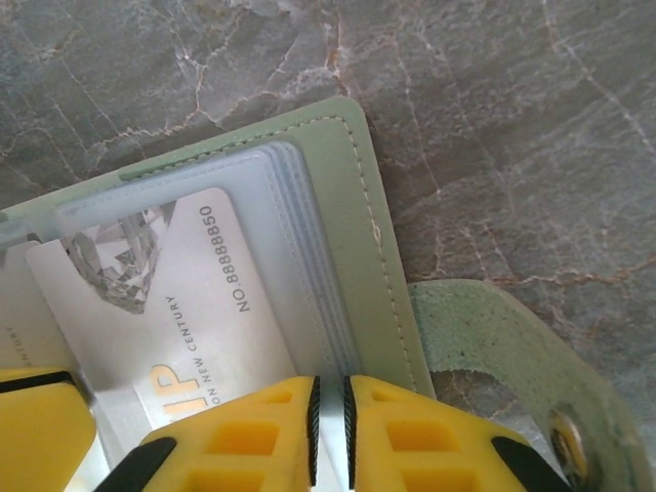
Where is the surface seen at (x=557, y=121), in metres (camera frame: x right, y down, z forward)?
(0.042, -0.022, 0.074)

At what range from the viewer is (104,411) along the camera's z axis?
0.10 meters

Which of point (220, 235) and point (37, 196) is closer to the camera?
point (220, 235)

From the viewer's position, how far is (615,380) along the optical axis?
0.08 meters

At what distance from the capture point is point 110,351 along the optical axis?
0.319 feet

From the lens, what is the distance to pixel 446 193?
0.268 ft

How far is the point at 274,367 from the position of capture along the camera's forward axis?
9.2cm

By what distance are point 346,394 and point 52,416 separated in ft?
0.21

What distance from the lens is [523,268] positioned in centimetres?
8.2

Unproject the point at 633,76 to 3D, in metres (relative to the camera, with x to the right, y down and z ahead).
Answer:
(0.053, -0.029, 0.069)

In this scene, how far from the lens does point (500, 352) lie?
8.3 cm

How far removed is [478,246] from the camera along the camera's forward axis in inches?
3.27

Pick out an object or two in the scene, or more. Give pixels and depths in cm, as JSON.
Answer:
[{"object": "card holder", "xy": [361, 210], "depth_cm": 8.2}]

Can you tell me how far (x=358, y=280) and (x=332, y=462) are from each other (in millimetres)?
49

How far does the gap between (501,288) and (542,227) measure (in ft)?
0.05

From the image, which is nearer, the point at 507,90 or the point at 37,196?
the point at 507,90

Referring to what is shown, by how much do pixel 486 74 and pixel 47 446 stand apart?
115 millimetres
